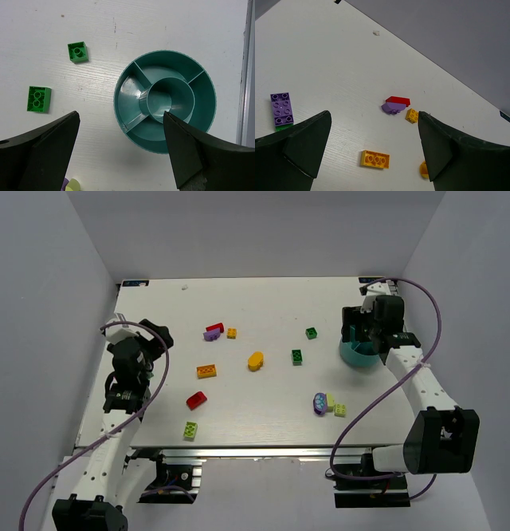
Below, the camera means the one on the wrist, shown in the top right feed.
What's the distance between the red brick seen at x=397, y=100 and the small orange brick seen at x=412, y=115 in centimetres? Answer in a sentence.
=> Going straight from the red brick seen at x=397, y=100 to the small orange brick seen at x=412, y=115 covers 6.7 centimeters.
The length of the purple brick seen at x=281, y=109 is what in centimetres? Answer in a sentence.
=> In the real world, the longest dimension of the purple brick seen at x=281, y=109 is about 6.2 centimeters.
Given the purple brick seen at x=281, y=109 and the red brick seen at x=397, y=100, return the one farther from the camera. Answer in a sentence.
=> Of the purple brick seen at x=281, y=109 and the red brick seen at x=397, y=100, the more remote from the camera is the red brick.
